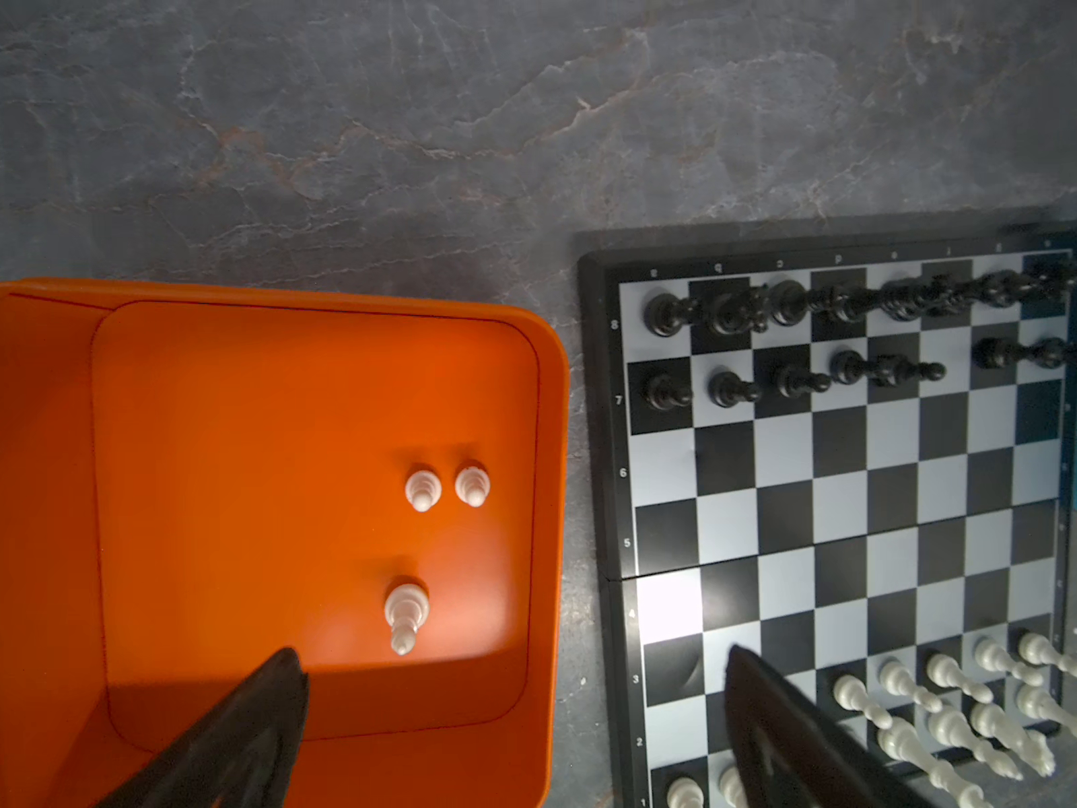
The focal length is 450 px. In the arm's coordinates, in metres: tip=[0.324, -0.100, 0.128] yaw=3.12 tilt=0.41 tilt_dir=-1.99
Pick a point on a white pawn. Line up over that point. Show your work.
White pawn: pixel (1034, 702)
Going straight down, the gripper lands at: (469, 504)
Offset right in the picture ≈ 0.316 m
Offset up in the picture ≈ -0.116 m
Picture right, in the arm's axes = (cos(yaw), sin(yaw)) = (cos(3.12), sin(3.12)) = (-1.000, 0.022)
Picture up, in the arm's axes = (-sin(yaw), cos(yaw)) = (-0.022, -1.000)
Move = offset right × picture right + offset up × picture up = 0.316 × (-1.000, 0.022) + (-0.116) × (-0.022, -1.000) = (-0.313, 0.123) m
Target = tip + move = (0.324, -0.100) + (-0.313, 0.123) = (0.011, 0.023) m
Length of the move = √((-0.313)² + 0.123²) = 0.336 m
Lined up to begin with (within 0.02 m)? 0.336 ≥ 0.02, so no
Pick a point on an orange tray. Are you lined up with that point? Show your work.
Orange tray: pixel (191, 439)
Going straight down, the gripper lands at: (469, 504)
Offset right in the picture ≈ -0.116 m
Offset up in the picture ≈ 0.032 m
Picture right, in the arm's axes = (cos(yaw), sin(yaw)) = (cos(3.12), sin(3.12)) = (-1.000, 0.022)
Picture up, in the arm's axes = (-sin(yaw), cos(yaw)) = (-0.022, -1.000)
Move = offset right × picture right + offset up × picture up = -0.116 × (-1.000, 0.022) + 0.032 × (-0.022, -1.000) = (0.115, -0.035) m
Target = tip + move = (0.324, -0.100) + (0.115, -0.035) = (0.439, -0.135) m
Length of the move = √(0.115² + (-0.035)²) = 0.120 m
Lined up (within 0.02 m)? 0.120 ≥ 0.02, so no
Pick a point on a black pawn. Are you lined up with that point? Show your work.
Black pawn: pixel (730, 388)
Going straight down, the gripper lands at: (469, 504)
Offset right in the picture ≈ 0.113 m
Offset up in the picture ≈ 0.050 m
Picture right, in the arm's axes = (cos(yaw), sin(yaw)) = (cos(3.12), sin(3.12)) = (-1.000, 0.022)
Picture up, in the arm's axes = (-sin(yaw), cos(yaw)) = (-0.022, -1.000)
Move = offset right × picture right + offset up × picture up = 0.113 × (-1.000, 0.022) + 0.050 × (-0.022, -1.000) = (-0.114, -0.048) m
Target = tip + move = (0.324, -0.100) + (-0.114, -0.048) = (0.210, -0.148) m
Length of the move = √((-0.114)² + (-0.048)²) = 0.124 m
Lined up (within 0.02 m)? 0.124 ≥ 0.02, so no
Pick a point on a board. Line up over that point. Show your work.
Board: pixel (841, 528)
Going straight down, the gripper lands at: (469, 504)
Offset right in the picture ≈ 0.188 m
Offset up in the picture ≈ -0.017 m
Picture right, in the arm's axes = (cos(yaw), sin(yaw)) = (cos(3.12), sin(3.12)) = (-1.000, 0.022)
Picture up, in the arm's axes = (-sin(yaw), cos(yaw)) = (-0.022, -1.000)
Move = offset right × picture right + offset up × picture up = 0.188 × (-1.000, 0.022) + (-0.017) × (-0.022, -1.000) = (-0.188, 0.021) m
Target = tip + move = (0.324, -0.100) + (-0.188, 0.021) = (0.136, -0.079) m
Length of the move = √((-0.188)² + 0.021²) = 0.189 m
Lined up to begin with (within 0.02 m)? 0.189 ≥ 0.02, so no
